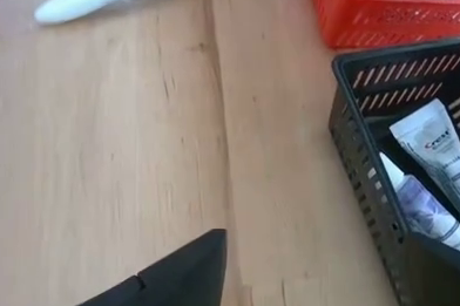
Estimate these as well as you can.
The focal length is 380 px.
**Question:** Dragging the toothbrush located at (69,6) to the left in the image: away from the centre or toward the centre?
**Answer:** away from the centre

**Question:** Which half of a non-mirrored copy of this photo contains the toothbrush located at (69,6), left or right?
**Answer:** left

